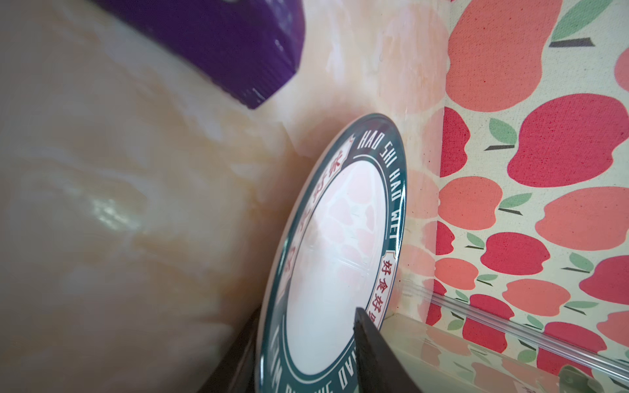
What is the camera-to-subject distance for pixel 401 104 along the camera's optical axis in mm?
216

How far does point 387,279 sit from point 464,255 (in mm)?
656

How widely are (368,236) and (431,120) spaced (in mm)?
270

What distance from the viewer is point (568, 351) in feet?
2.302

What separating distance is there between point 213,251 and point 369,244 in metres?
0.124

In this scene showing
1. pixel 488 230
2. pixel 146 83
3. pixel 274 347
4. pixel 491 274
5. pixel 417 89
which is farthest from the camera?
pixel 491 274

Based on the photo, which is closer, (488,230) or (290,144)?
(290,144)

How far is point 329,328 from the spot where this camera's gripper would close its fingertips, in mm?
52

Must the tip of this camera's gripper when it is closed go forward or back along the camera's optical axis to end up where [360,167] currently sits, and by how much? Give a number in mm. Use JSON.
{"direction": "forward", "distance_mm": 41}

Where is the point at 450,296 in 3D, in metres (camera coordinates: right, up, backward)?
(0.565, -0.389, -0.884)

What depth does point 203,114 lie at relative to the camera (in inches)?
2.52

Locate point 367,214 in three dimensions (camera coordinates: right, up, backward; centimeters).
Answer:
(4.1, -1.4, -15.8)

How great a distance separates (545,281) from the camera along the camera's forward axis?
1.991 feet

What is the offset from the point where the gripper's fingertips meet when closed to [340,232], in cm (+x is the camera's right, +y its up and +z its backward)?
(1.9, 2.8, -4.1)

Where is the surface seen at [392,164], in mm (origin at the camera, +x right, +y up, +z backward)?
(63, 20, -167)

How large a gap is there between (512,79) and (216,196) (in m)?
0.497

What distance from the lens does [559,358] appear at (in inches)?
27.98

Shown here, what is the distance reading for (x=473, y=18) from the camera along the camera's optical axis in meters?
0.337

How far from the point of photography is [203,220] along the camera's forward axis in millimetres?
69

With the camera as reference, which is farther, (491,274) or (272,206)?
(491,274)

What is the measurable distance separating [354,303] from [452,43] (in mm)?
426

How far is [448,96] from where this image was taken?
42.2 centimetres

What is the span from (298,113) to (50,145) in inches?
2.91

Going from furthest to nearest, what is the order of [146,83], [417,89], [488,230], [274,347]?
[488,230], [417,89], [274,347], [146,83]

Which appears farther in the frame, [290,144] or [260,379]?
[290,144]

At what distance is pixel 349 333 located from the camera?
15.9 cm

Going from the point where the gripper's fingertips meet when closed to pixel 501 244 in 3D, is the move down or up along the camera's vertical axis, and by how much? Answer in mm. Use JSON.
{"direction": "down", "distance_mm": 80}
